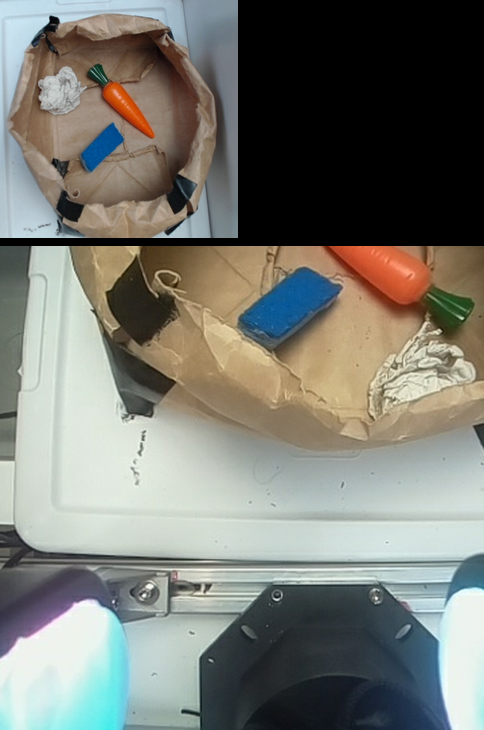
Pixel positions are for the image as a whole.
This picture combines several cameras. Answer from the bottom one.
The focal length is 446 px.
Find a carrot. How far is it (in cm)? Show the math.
Pixel: (374, 261)
Edge pixels: (373, 284), (398, 249)
Span in the image = sqrt((398 - 373)^2 + (284 - 249)^2) = 43 px
Physical span ≈ 2.5 cm
Depth = focal length * physical span / span in the image = 446 * 2.5 / 43 = 25.9 cm
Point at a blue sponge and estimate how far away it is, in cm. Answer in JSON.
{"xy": [291, 307], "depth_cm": 25.9}
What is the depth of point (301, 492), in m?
0.284
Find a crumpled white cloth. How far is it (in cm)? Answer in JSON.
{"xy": [418, 372], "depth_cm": 24.7}
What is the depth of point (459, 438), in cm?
28.2
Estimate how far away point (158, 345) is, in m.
0.185
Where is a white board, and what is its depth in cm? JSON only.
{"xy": [312, 488], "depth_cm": 28.4}
